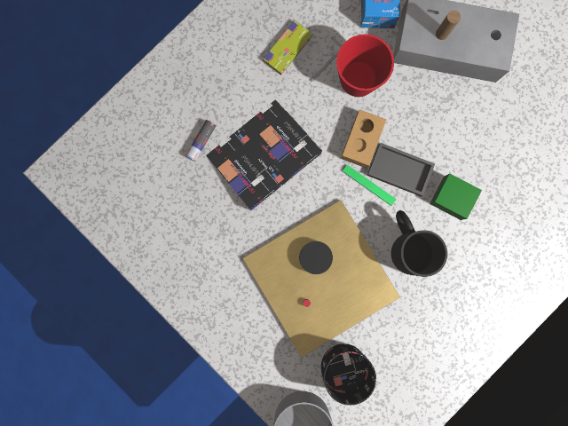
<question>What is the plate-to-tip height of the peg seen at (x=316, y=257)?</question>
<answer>23 mm</answer>
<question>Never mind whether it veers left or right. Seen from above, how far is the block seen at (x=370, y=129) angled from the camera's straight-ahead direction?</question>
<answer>21°</answer>
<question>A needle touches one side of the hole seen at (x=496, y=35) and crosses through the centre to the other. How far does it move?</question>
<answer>16 mm</answer>
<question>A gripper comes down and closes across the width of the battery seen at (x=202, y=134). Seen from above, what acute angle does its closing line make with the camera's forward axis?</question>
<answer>60°</answer>
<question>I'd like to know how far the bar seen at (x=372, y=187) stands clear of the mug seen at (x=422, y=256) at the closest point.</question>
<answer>26 mm</answer>
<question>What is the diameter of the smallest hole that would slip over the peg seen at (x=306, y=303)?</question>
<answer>11 mm</answer>
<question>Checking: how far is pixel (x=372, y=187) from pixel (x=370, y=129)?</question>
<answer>91 mm</answer>
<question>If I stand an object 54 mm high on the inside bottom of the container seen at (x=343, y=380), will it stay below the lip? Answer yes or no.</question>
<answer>yes</answer>
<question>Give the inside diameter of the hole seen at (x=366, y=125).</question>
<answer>22 mm</answer>
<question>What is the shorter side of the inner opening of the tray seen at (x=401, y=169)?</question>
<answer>44 mm</answer>
